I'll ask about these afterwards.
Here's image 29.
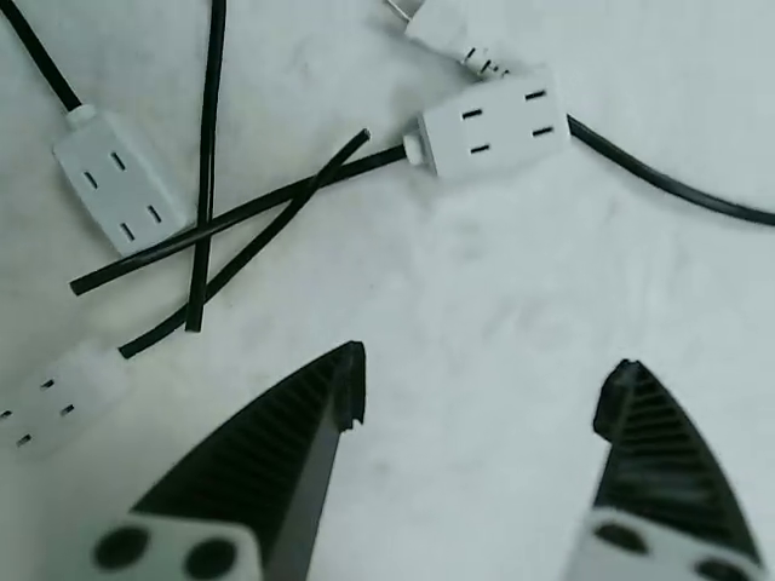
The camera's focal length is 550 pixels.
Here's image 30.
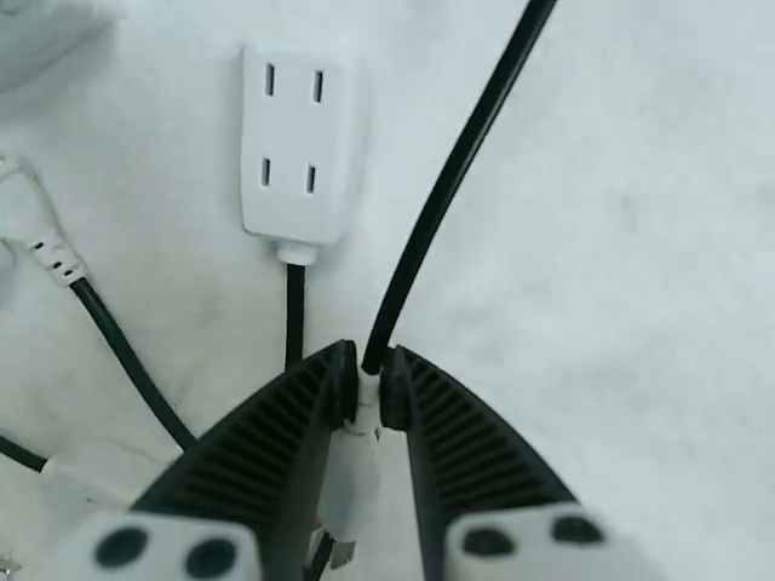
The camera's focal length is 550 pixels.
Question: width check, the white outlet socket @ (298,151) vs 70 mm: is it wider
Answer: No.

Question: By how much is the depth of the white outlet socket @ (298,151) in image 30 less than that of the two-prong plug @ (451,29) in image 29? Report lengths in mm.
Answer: 43

